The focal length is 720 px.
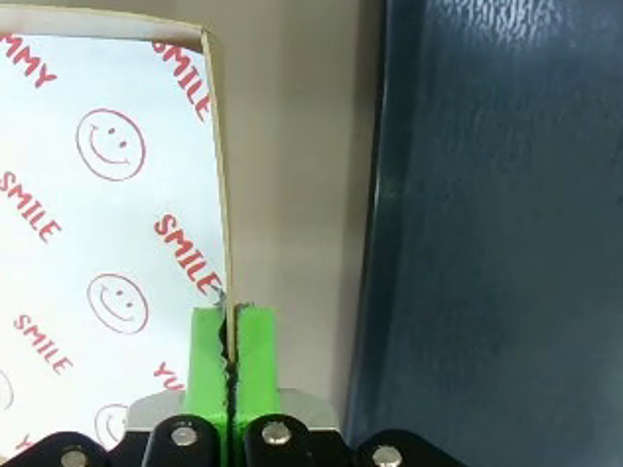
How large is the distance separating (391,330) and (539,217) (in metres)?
0.087

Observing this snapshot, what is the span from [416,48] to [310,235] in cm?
9.4

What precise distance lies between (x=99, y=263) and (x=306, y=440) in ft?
0.257

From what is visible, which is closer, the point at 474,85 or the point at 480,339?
the point at 474,85

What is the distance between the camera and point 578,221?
0.309m

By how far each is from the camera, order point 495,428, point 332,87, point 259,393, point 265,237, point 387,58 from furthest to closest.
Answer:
point 495,428 → point 265,237 → point 332,87 → point 387,58 → point 259,393

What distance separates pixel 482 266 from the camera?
1.052 ft

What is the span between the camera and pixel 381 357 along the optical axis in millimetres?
343

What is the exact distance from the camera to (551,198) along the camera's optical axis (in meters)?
0.304

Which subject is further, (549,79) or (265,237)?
(265,237)

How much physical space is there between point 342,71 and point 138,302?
14.9 cm

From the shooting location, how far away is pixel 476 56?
27.5 centimetres

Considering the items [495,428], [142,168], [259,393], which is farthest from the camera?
[495,428]

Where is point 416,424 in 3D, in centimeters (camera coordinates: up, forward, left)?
(-10.1, 36.7, -5.7)

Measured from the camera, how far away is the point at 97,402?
0.180 m

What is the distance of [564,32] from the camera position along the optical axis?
10.62 inches

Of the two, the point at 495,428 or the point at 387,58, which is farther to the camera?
the point at 495,428

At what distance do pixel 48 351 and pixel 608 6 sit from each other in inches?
9.51

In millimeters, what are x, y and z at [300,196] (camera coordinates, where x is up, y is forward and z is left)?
(16, 305, 4)

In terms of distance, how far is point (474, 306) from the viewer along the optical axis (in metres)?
0.331

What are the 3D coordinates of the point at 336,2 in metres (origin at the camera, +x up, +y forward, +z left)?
(0.088, 0.265, -0.011)

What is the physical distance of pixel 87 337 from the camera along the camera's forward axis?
17.0 centimetres

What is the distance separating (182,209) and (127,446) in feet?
0.203
